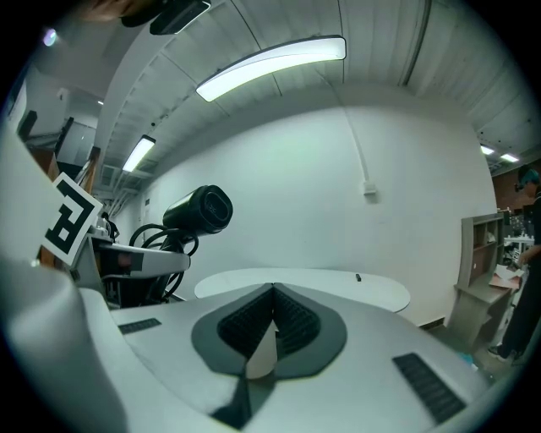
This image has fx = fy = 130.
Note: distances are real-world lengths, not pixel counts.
<question>If I drew a straight line from the spot at pixel (356, 224) to the spot at pixel (297, 120), how long would it be? Answer in a sentence.</question>
<answer>The distance is about 1.085m.</answer>
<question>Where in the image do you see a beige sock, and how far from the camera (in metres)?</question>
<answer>I can't see the beige sock here.</answer>
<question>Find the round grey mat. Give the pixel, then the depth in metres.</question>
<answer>I can't answer that: there isn't a round grey mat in the photo.</answer>
